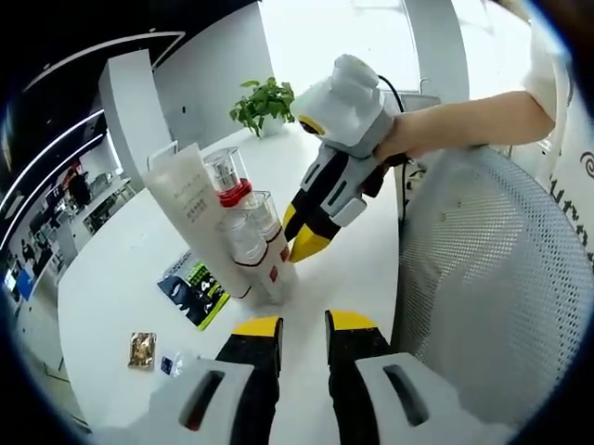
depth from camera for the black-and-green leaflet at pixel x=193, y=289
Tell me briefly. Its depth is about 246 millimeters.
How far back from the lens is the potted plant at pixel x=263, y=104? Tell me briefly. The camera is 824 millimeters from the potted plant at pixel x=263, y=104.
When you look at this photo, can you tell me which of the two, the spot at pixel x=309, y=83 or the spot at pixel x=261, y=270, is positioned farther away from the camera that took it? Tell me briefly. The spot at pixel x=309, y=83 sits farther back.
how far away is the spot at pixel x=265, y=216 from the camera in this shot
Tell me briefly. Somewhere near 179 millimeters.
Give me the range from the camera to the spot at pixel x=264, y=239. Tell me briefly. It's about 177 millimeters away.
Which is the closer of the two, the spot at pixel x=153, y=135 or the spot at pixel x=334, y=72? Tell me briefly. The nearer one is the spot at pixel x=334, y=72.
